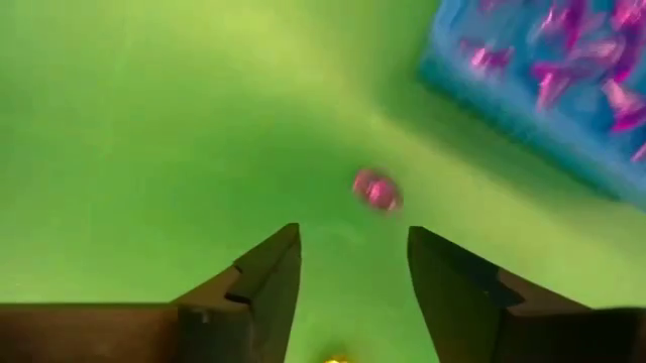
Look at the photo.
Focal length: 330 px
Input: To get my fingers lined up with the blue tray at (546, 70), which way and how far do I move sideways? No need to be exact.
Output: Right: 3 inches
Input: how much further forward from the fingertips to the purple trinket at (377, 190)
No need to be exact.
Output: 1 inch
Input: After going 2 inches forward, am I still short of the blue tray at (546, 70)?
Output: No
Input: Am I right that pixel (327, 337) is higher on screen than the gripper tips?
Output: No
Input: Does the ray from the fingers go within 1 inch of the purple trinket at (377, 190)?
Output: Yes
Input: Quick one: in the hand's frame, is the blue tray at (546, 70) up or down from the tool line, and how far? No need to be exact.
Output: Up: 2 inches
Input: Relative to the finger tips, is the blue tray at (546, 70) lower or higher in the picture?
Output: Higher
